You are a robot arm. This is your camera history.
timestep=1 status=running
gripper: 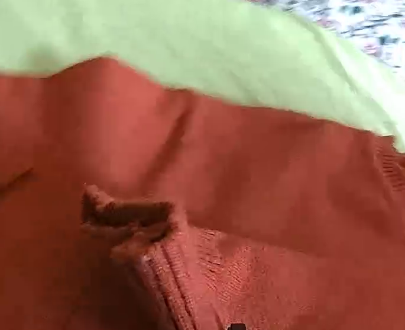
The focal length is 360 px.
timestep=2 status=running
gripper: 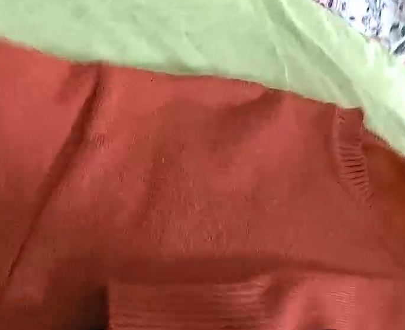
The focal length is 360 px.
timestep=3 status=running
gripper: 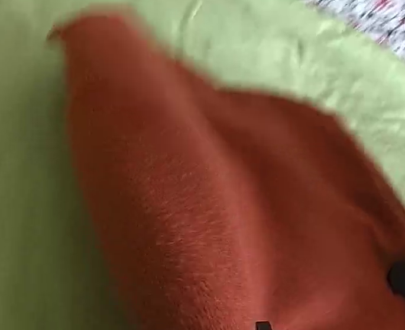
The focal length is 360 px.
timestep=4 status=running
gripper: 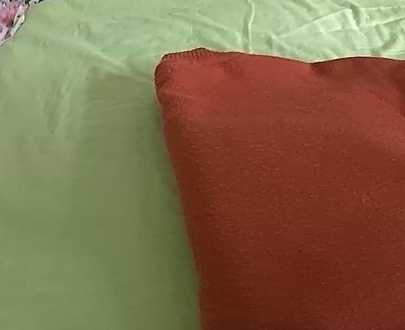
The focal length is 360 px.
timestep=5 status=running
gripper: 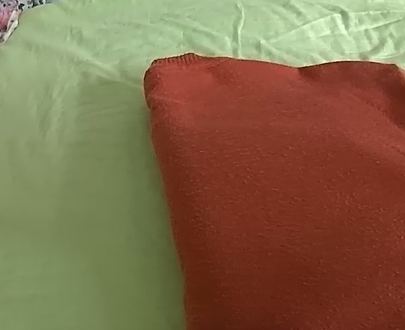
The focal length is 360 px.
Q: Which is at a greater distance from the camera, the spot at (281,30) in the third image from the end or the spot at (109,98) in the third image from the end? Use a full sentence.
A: Given the spot at (281,30) in the third image from the end and the spot at (109,98) in the third image from the end, the farther one from the lens is the spot at (281,30) in the third image from the end.
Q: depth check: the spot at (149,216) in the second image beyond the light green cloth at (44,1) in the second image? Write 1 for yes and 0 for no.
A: 0
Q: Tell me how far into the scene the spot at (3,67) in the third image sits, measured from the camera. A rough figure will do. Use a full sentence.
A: In camera coordinates, the spot at (3,67) in the third image has a depth of 22 cm.
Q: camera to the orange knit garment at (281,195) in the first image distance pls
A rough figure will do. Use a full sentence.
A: The photo places the orange knit garment at (281,195) in the first image at a depth of 21 cm.
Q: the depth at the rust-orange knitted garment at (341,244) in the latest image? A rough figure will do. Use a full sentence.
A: The camera sees the rust-orange knitted garment at (341,244) in the latest image at a depth of 18 cm.
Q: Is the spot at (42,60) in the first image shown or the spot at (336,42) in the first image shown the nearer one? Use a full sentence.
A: The nearer to the camera, of the spot at (42,60) in the first image shown and the spot at (336,42) in the first image shown, is the spot at (42,60) in the first image shown.
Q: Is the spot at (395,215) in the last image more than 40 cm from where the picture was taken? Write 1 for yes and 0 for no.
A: 0
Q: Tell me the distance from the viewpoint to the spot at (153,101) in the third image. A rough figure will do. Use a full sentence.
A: The spot at (153,101) in the third image appears at a camera distance of 16 cm.
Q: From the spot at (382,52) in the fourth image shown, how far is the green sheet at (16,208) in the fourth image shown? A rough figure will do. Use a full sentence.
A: The distance separating the spot at (382,52) in the fourth image shown and the green sheet at (16,208) in the fourth image shown is roughly 44 cm.
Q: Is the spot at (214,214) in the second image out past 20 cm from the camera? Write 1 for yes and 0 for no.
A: 0
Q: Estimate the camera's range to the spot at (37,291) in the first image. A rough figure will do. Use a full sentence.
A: Measured from the camera, the spot at (37,291) in the first image is 12 cm away.
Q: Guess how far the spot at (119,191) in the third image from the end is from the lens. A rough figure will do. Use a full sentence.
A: The spot at (119,191) in the third image from the end appears at a camera distance of 12 cm.
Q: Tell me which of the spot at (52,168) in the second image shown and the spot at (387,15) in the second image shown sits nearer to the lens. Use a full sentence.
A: Between the spot at (52,168) in the second image shown and the spot at (387,15) in the second image shown, the one more in the foreground is the spot at (52,168) in the second image shown.
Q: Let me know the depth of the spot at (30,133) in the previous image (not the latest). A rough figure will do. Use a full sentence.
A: The depth of the spot at (30,133) in the previous image (not the latest) is 36 cm.
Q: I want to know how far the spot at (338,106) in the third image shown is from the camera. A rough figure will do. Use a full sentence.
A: The spot at (338,106) in the third image shown appears at a camera distance of 43 cm.
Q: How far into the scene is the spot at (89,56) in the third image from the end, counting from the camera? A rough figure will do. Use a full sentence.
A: The spot at (89,56) in the third image from the end is at a depth of 18 cm.
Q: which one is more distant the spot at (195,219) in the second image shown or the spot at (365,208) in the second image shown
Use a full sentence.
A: In terms of distance to the camera, between the spot at (195,219) in the second image shown and the spot at (365,208) in the second image shown the larger belongs to the spot at (365,208) in the second image shown.
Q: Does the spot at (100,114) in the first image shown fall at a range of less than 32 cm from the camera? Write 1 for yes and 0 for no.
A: 1
